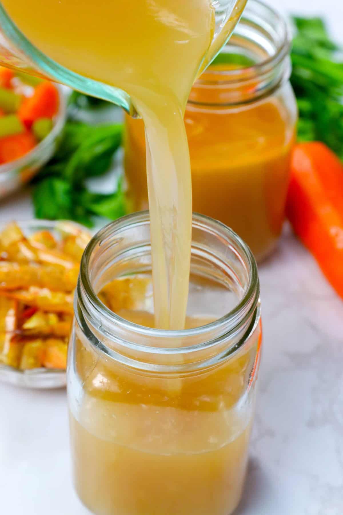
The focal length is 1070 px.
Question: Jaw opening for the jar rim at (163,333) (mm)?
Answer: roughly 82 mm

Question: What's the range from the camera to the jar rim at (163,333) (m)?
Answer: The jar rim at (163,333) sits about 0.477 m away.

